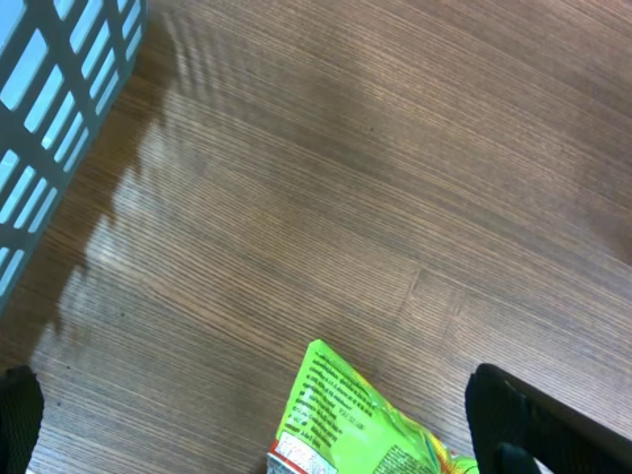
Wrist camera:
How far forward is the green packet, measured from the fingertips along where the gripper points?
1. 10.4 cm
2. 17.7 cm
1.
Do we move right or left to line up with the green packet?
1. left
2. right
2.
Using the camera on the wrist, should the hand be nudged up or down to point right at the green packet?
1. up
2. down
2.
